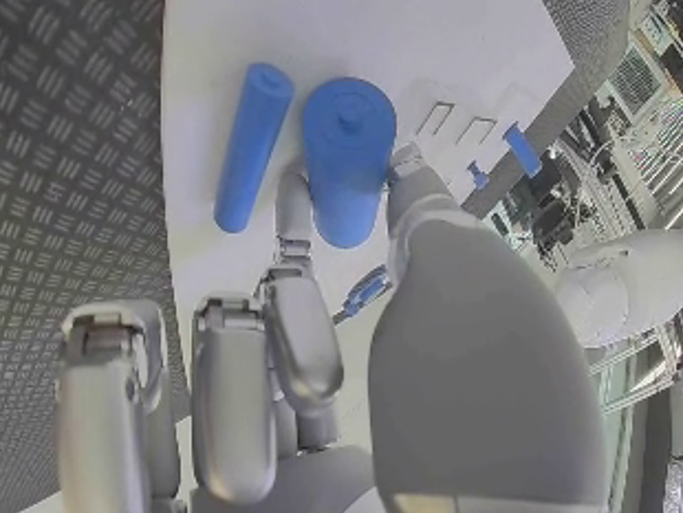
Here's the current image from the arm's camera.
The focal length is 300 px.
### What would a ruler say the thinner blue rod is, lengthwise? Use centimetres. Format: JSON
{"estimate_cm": 4.9}

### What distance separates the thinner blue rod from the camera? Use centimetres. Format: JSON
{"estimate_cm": 8.0}

